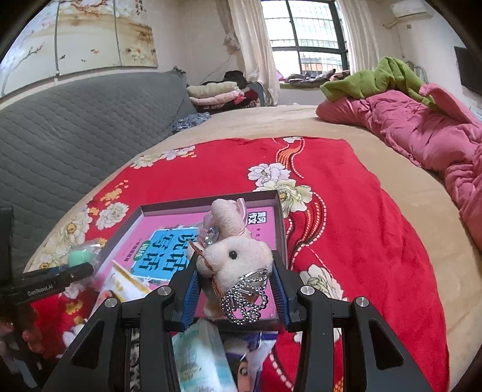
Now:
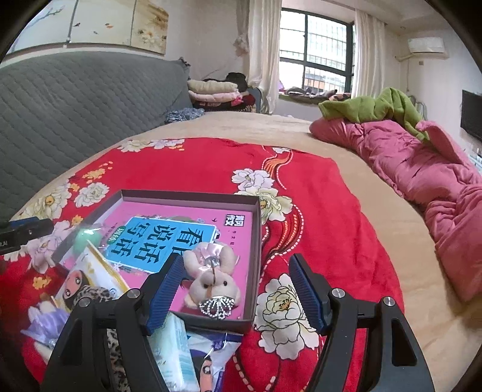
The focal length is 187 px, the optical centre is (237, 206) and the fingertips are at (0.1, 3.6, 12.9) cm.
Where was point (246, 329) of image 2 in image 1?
[280, 326]
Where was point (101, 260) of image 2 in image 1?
[129, 277]
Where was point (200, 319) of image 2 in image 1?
[233, 322]
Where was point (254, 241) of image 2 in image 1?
[279, 235]
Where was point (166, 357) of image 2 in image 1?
[202, 363]
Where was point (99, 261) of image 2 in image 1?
[127, 279]
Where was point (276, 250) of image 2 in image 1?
[302, 242]
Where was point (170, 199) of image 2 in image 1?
[191, 206]
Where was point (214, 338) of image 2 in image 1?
[248, 339]
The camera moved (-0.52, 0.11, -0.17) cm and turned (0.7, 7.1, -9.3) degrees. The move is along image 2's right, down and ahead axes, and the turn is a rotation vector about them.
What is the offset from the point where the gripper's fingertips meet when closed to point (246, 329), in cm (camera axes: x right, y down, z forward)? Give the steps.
Same point in image 1: (280, 326)
Lens distortion: too large to triangulate
Depth by eye ~ 14.6 cm
Right of the camera ~ 0.8 cm
Down from the camera ~ 11.4 cm
Offset = (right, down, depth) - fingertips = (0.8, 11.4, 14.6) - (0.1, 3.6, 12.9) = (0.7, 7.8, 1.7) cm
Between the fingers? no
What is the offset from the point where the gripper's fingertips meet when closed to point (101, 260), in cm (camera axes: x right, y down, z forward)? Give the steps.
Same point in image 1: (129, 277)
Lens distortion: too large to triangulate
Depth by eye ~ 15.1 cm
Right of the camera ~ -14.3 cm
Down from the camera ~ 5.7 cm
Offset = (right, down, depth) - fingertips = (-14.3, 5.7, 15.1) - (0.1, 3.6, 12.9) = (-14.4, 2.1, 2.2) cm
Between the fingers? no
